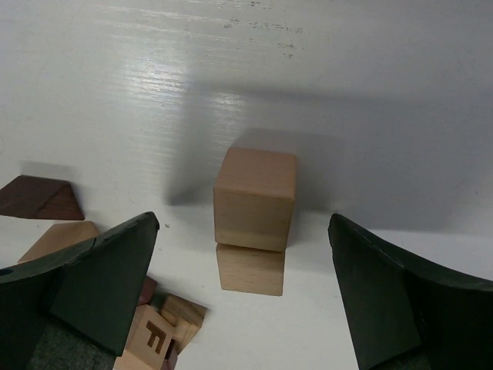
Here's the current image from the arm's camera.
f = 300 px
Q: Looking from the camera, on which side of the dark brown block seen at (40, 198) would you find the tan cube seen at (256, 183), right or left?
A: right
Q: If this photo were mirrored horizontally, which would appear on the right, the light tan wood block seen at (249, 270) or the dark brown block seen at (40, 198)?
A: the dark brown block
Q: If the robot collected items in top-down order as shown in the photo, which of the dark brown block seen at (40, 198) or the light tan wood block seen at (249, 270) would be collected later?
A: the light tan wood block
